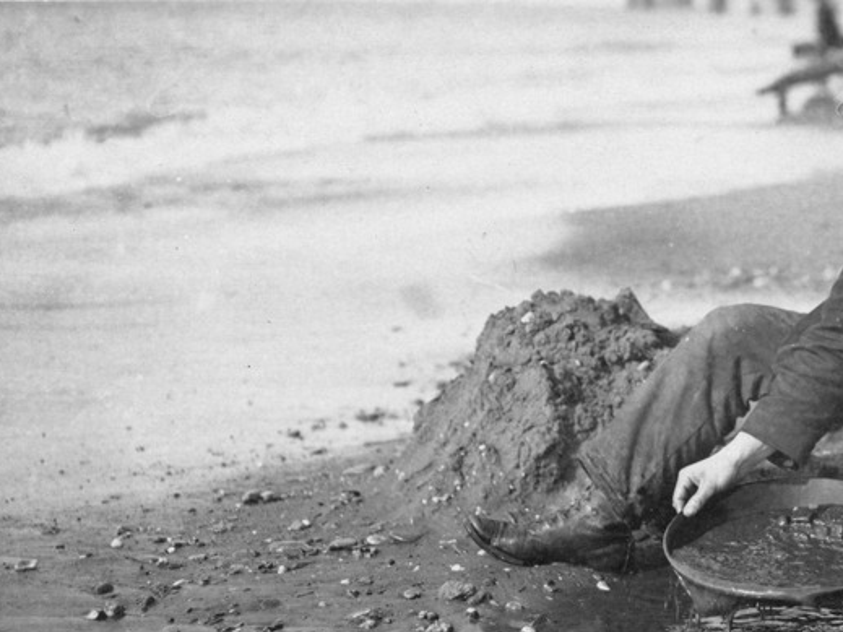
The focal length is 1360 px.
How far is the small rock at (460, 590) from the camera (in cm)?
385.0
